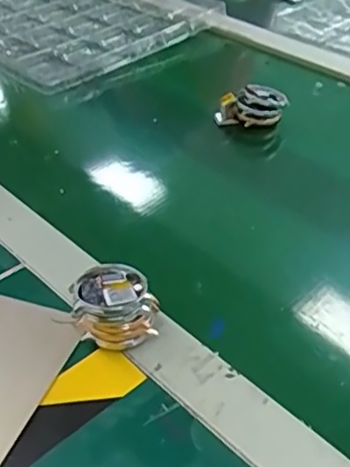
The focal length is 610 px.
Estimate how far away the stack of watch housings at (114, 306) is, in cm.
38.9
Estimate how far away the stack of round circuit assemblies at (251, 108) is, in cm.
62.4
